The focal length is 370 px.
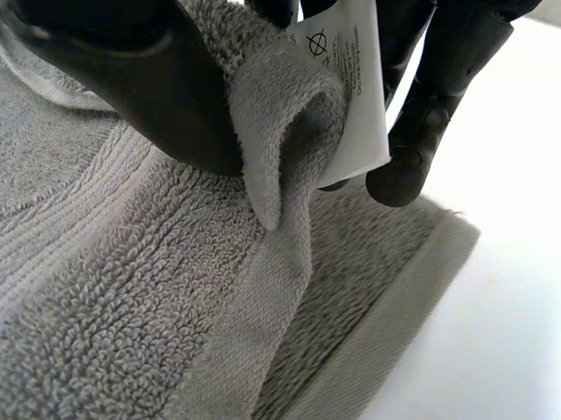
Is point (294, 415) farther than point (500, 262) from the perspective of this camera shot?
No

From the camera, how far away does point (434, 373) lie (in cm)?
13.9

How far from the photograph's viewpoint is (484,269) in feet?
0.58

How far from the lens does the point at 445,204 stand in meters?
0.20

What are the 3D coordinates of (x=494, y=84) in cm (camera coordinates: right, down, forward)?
(18.8, -11.1, 32.0)

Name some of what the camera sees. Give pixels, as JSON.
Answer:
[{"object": "white care label", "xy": [356, 81]}]

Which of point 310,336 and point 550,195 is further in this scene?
point 550,195

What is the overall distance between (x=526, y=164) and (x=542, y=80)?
160 millimetres

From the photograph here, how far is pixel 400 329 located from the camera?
150 mm

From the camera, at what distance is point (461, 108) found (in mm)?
281

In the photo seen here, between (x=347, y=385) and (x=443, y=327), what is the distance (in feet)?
0.16

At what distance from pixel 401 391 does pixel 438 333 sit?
31mm

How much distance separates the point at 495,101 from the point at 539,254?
0.527ft

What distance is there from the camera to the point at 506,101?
29.8 centimetres

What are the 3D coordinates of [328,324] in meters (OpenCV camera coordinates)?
(0.019, 0.046, 0.147)

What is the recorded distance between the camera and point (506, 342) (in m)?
0.15

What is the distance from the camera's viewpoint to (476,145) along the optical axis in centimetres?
24.8

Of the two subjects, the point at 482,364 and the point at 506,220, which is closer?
the point at 482,364
